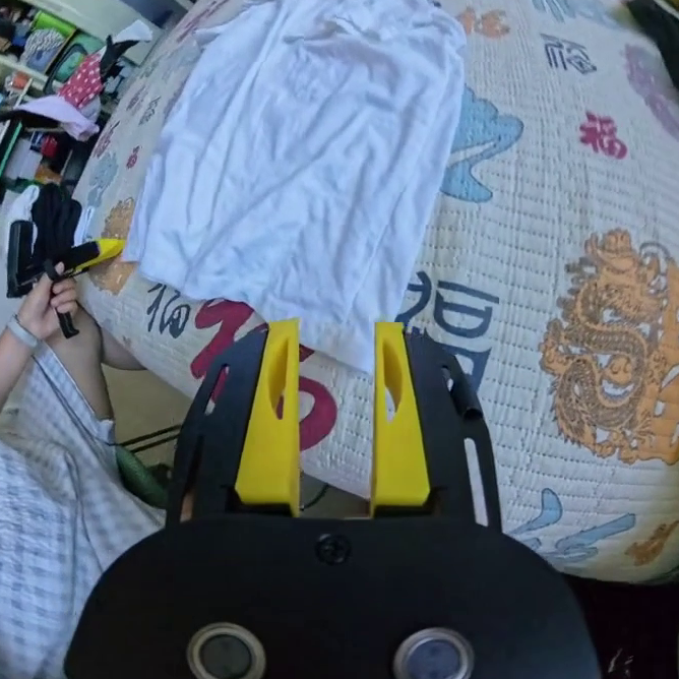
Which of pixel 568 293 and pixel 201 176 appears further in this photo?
pixel 201 176

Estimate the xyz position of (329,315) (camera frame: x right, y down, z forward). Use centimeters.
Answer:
(-0.7, -1.8, 21.1)

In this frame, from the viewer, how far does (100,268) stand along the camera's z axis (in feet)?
1.192

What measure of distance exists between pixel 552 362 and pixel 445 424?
0.136 meters

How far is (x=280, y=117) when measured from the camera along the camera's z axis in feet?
0.774

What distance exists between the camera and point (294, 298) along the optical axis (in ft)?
0.732

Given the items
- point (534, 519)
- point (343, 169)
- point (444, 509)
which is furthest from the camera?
point (343, 169)

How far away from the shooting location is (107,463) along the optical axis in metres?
0.305

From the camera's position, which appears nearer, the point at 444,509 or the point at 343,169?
the point at 444,509

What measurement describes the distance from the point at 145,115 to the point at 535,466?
75.7 cm

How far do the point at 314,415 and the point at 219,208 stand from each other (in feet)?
0.736

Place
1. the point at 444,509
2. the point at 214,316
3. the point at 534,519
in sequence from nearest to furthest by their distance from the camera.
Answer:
the point at 444,509
the point at 534,519
the point at 214,316

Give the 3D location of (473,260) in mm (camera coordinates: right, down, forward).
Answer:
(89, -52, 173)

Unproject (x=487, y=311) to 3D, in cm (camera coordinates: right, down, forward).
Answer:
(9.6, -1.8, 17.1)

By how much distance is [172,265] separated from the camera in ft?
0.939

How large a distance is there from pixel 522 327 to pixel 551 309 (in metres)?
0.024

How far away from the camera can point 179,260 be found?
0.282 meters

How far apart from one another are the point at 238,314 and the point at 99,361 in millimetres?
408

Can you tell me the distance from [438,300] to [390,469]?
140 millimetres

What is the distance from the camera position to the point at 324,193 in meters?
0.214

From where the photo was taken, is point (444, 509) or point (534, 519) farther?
point (534, 519)

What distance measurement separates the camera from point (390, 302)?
193 millimetres

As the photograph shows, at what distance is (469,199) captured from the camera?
0.174 metres
